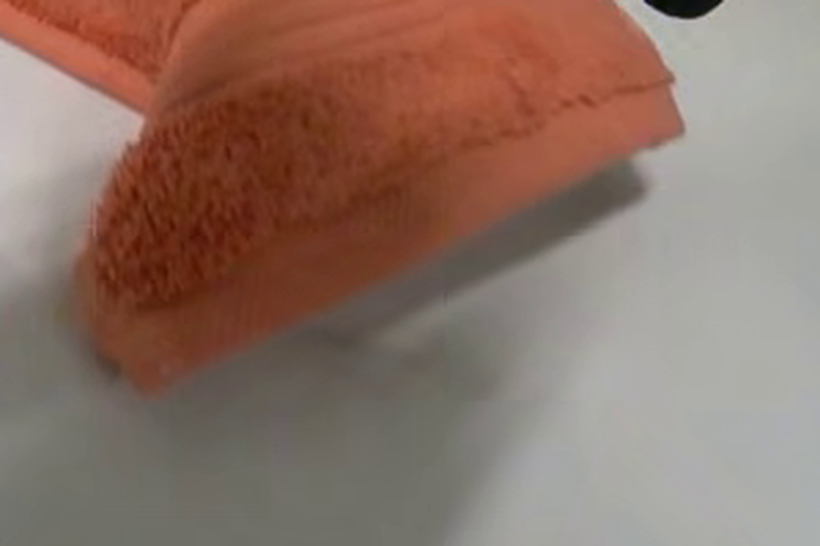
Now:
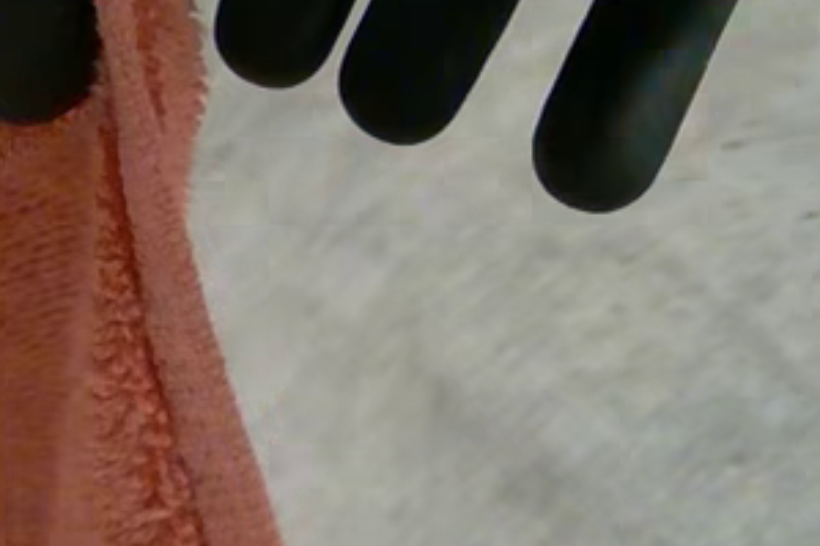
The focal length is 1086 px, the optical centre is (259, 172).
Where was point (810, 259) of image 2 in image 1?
out of view
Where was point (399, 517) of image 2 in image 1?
out of view
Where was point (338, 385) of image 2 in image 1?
out of view
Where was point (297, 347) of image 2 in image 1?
out of view
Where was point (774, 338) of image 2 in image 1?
out of view
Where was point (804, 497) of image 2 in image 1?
out of view
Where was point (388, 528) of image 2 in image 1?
out of view
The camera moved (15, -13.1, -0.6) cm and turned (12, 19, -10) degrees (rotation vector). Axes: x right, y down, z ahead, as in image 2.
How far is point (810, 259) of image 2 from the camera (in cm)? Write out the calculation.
Same point in image 1: out of view, so can't triangulate
Depth ~ 55.4 cm
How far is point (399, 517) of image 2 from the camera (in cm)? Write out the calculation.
Same point in image 1: out of view, so can't triangulate
Depth ~ 62.7 cm
